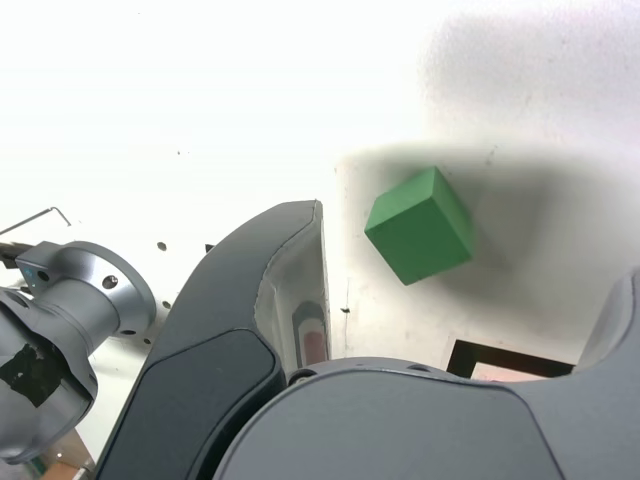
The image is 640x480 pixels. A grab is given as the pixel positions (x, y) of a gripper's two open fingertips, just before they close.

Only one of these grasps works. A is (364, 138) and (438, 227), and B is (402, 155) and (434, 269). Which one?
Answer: B

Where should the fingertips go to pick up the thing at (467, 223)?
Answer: [[354, 208], [490, 228]]

